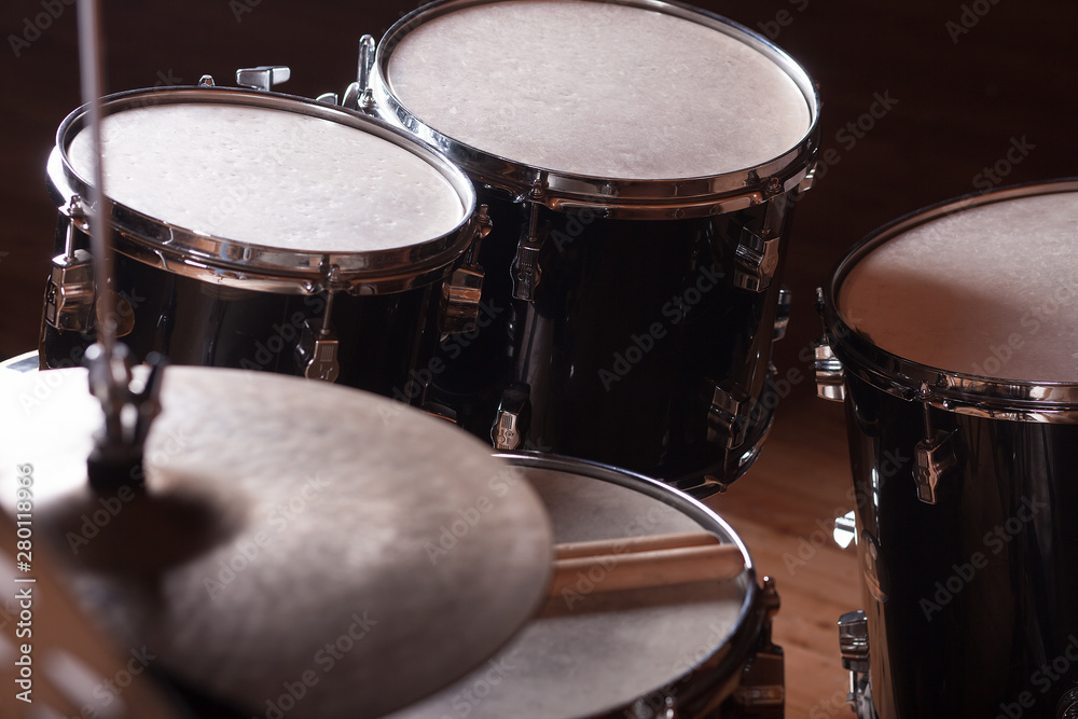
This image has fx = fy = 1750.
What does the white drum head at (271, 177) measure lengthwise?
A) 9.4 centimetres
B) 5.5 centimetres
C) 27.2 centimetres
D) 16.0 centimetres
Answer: C
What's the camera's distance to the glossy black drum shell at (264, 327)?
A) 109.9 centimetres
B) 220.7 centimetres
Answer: A
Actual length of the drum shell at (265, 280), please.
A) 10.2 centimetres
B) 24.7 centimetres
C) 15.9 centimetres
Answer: B
